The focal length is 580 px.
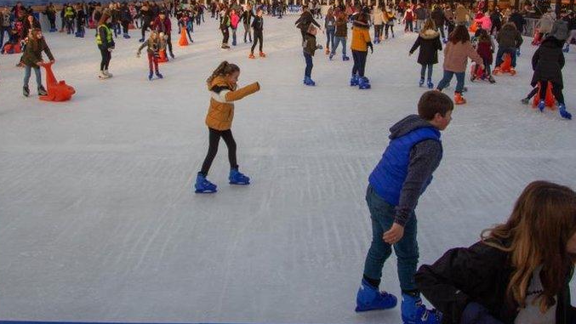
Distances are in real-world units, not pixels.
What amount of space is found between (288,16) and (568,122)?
1208 inches

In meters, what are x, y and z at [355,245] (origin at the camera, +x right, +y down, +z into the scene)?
(0.39, 0.48, 3.35)

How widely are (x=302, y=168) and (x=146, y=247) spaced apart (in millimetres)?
1830

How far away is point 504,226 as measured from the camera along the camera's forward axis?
140 cm

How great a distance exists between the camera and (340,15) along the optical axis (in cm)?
1087

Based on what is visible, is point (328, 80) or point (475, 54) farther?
point (328, 80)

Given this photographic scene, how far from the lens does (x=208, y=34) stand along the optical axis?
20.0 meters

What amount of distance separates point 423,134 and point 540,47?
5234 millimetres

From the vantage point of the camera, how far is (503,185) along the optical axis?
440cm

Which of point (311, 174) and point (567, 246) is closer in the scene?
point (567, 246)

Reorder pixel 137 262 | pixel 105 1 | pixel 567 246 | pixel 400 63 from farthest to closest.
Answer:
pixel 105 1
pixel 400 63
pixel 137 262
pixel 567 246

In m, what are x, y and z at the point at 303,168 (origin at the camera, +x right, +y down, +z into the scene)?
(0.13, 0.06, 4.85)

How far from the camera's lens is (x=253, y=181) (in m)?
4.52

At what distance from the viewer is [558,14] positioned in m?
19.1

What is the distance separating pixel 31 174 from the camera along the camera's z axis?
4.72 meters

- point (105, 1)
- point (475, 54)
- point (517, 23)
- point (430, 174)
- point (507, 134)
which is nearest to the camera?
point (430, 174)

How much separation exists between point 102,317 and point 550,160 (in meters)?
4.07

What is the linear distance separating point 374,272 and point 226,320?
685 millimetres

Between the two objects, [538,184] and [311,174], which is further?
[311,174]

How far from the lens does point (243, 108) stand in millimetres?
7236

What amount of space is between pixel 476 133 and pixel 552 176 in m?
1.53

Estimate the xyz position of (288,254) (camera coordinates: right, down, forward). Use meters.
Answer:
(0.01, 0.51, 3.22)

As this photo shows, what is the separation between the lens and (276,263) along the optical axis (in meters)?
3.11
